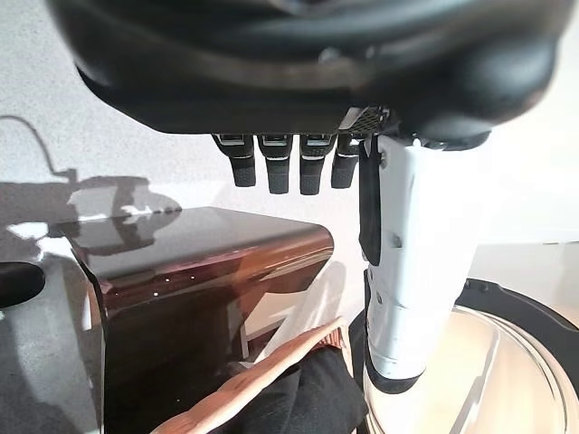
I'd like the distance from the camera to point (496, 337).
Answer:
0.430 metres.
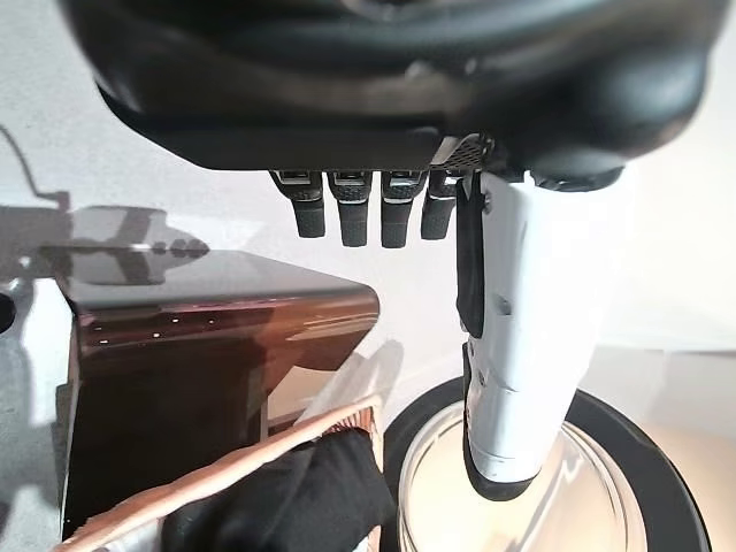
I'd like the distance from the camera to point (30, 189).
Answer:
0.445 metres.
